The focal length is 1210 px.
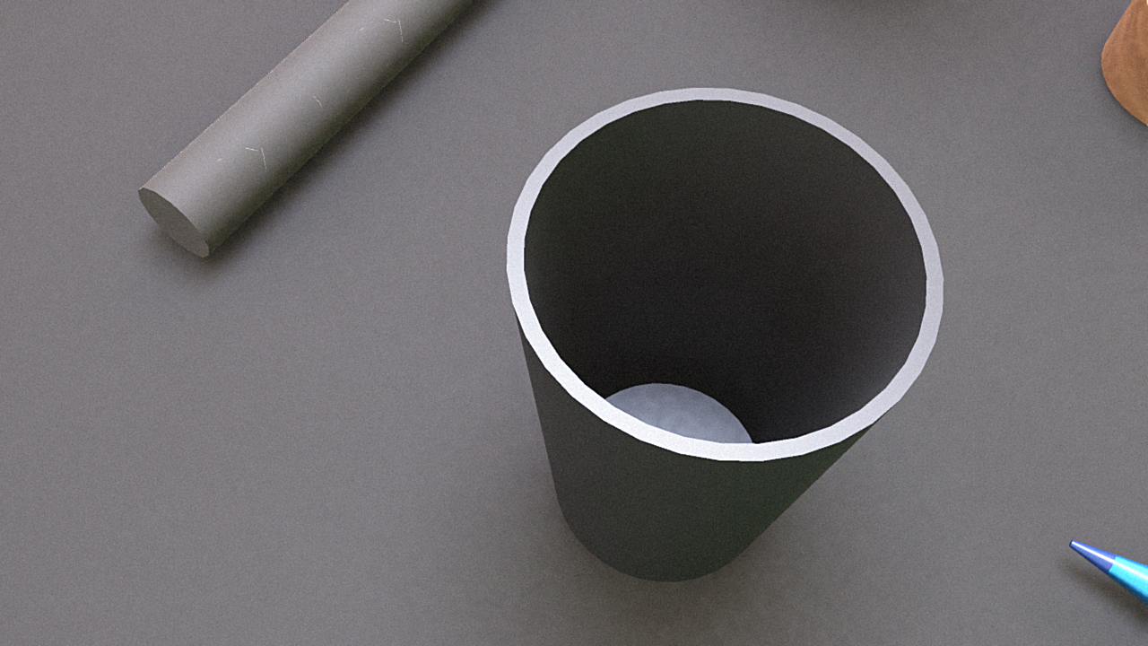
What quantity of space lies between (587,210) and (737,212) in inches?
1.37

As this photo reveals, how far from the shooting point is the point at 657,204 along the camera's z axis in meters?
0.259

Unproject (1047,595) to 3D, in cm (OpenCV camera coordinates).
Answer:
(11.7, 6.7, 29.9)

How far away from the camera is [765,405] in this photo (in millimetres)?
299

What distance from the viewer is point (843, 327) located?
0.836ft

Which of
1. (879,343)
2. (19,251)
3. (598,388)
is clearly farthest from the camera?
(19,251)

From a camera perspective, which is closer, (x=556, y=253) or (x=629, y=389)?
(x=556, y=253)

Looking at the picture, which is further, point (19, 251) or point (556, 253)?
point (19, 251)

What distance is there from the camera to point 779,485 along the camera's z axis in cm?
21.9

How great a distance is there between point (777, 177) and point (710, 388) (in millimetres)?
81

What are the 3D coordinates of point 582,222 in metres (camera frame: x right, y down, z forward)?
(0.002, -0.021, 0.249)

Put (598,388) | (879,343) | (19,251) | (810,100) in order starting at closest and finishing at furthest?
(879,343), (598,388), (19,251), (810,100)

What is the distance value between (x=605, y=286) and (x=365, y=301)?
8.5 centimetres

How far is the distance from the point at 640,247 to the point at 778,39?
145mm

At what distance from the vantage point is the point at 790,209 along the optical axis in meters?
0.253

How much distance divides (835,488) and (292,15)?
0.720 feet

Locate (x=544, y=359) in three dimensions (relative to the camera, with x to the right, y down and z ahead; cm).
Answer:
(-0.5, 0.6, 20.6)

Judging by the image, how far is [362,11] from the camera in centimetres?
34.8

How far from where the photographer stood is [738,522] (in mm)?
242

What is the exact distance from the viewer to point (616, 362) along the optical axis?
0.996ft

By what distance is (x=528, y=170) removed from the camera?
354 mm

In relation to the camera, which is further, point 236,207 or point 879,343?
point 236,207

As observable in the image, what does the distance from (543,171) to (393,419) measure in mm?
111
